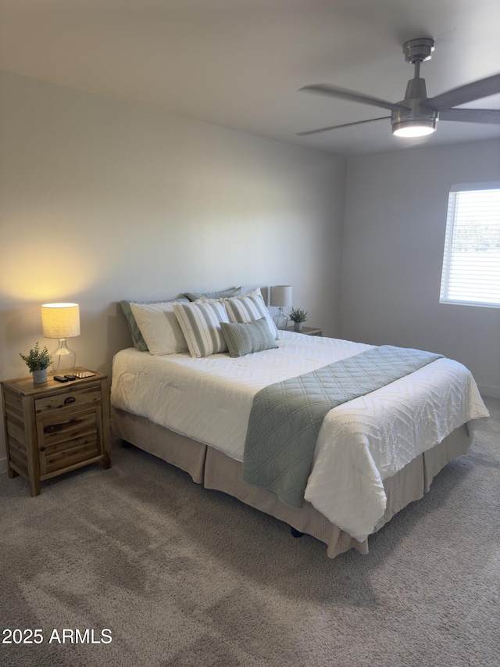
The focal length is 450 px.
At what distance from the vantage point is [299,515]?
234cm

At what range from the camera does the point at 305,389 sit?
2527 mm

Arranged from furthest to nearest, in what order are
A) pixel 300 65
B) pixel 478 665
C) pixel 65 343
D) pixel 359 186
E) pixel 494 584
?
pixel 359 186
pixel 65 343
pixel 300 65
pixel 494 584
pixel 478 665

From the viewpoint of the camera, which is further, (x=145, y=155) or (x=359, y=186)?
(x=359, y=186)

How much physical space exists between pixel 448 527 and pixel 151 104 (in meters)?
3.48

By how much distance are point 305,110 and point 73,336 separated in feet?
7.89

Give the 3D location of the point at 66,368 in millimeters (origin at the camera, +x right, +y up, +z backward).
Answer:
(-1290, -248, -3203)

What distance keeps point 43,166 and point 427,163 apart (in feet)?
12.7

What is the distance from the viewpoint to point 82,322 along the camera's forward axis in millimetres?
3361

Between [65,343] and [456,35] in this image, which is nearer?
[456,35]

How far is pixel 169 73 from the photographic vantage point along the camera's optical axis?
2771 millimetres

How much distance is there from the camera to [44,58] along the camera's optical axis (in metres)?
2.58

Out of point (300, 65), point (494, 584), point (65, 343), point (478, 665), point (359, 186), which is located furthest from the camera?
point (359, 186)

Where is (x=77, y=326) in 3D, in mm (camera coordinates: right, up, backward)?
(-1127, 46, -2975)

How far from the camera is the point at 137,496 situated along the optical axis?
111 inches

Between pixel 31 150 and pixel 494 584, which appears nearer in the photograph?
pixel 494 584

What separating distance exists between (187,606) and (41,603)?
0.63m

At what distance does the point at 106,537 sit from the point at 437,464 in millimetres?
2040

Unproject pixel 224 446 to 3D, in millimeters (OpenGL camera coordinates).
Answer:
(-147, -655, -2629)

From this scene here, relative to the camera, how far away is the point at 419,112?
2.34 m

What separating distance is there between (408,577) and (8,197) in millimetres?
3137

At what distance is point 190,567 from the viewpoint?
219 cm

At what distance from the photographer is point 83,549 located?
2301mm
